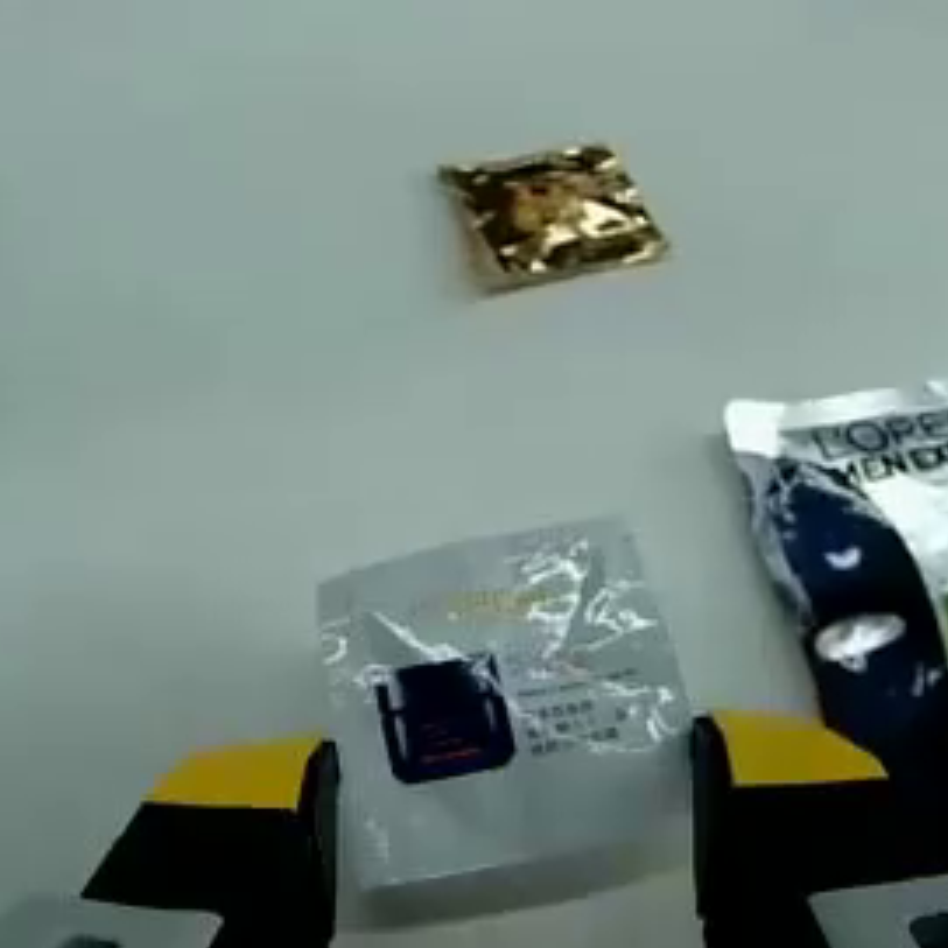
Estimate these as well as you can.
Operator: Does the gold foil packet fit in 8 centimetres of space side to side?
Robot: yep
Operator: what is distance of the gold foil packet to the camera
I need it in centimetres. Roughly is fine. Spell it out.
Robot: twenty-four centimetres
